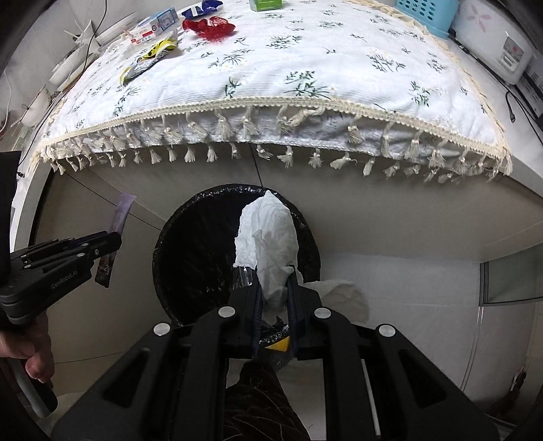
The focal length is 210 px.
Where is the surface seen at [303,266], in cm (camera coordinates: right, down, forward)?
(4.2, 7.2, 32.8)

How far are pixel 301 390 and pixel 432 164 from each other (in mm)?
1025

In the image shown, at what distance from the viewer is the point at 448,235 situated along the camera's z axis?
0.440m

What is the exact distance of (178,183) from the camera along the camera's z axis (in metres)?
0.387

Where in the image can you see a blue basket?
(427, 15)

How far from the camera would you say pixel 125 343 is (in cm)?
48.2

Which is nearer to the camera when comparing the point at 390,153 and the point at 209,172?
the point at 390,153

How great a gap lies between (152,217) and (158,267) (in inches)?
16.02

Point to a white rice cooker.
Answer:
(491, 44)

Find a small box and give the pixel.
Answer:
(154,25)

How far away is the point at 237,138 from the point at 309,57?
0.109 meters

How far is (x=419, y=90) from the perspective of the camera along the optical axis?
0.426 feet

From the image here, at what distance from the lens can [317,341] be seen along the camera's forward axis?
6.6 cm

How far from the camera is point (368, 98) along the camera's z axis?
132mm

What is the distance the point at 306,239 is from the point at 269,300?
0.220 meters

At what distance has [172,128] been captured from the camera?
182mm

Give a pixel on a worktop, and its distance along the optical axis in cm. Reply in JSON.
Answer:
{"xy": [339, 61], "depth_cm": 14.4}

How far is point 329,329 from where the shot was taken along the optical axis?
0.066m

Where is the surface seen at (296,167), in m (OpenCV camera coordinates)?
(0.027, -0.075, 0.284)

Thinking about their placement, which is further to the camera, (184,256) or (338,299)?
(184,256)

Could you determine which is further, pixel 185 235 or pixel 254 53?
pixel 185 235

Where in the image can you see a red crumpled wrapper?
[208,26]
